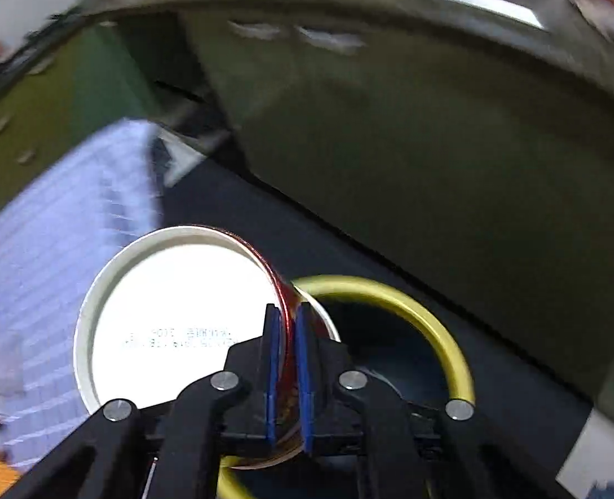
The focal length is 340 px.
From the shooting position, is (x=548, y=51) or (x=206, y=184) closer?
(x=548, y=51)

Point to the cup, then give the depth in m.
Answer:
[179,328], 0.126 m

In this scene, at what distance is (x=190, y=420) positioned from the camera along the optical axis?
65 mm

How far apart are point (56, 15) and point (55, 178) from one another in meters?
1.506

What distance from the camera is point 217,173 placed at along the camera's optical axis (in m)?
1.368

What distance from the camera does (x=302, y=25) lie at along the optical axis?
18.23 inches

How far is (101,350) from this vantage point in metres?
0.130

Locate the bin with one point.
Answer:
(428, 328)

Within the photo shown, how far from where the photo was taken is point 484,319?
78.6cm

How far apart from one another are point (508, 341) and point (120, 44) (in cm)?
174.1

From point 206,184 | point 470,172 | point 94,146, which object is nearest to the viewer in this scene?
point 94,146

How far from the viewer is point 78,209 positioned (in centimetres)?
36.1

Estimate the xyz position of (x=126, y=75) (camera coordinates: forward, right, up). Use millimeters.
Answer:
(1295, -848, 819)

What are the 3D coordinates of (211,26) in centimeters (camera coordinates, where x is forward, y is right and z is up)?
(61.5, -20.5, 49.3)

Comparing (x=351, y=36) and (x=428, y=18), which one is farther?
(x=351, y=36)

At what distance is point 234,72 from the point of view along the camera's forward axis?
2.353 feet

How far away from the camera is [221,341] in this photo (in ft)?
0.397

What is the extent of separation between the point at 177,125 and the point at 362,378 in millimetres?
1809

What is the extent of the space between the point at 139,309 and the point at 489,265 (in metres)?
0.646
